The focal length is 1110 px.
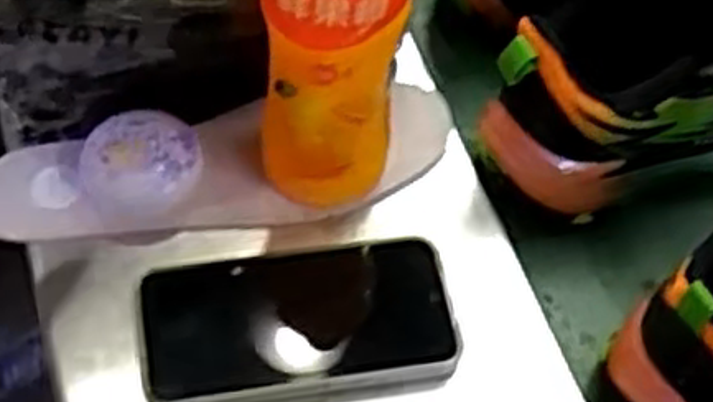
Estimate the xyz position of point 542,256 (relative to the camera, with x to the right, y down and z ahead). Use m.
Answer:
(0.104, 0.031, 0.623)

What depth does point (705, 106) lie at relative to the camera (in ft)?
1.925

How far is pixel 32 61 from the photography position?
1.786ft

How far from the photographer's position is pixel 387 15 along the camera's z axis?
1.524ft

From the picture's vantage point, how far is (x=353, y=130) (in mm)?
531

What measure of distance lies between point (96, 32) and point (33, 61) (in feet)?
0.126

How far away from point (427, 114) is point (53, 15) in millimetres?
211

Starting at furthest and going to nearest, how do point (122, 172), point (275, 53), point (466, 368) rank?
point (466, 368)
point (122, 172)
point (275, 53)

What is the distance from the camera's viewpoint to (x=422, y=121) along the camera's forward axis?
0.619m

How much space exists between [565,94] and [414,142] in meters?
0.091

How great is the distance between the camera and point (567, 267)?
620mm

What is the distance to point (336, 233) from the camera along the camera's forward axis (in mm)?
588

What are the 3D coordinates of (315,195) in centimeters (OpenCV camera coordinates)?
(-2.1, -0.3, 57.0)

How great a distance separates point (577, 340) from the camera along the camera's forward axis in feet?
1.926

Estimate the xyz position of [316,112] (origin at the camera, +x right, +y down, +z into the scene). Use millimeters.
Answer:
(-19, -42, 525)

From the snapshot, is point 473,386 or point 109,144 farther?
point 473,386

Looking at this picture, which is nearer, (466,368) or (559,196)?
(559,196)

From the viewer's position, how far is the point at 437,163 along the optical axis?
0.611 metres

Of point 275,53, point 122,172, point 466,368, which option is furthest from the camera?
point 466,368

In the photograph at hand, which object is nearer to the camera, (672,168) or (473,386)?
(672,168)

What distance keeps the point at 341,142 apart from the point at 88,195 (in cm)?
13.4

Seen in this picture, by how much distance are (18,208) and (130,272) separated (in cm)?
6.7

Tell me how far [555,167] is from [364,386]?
164 millimetres
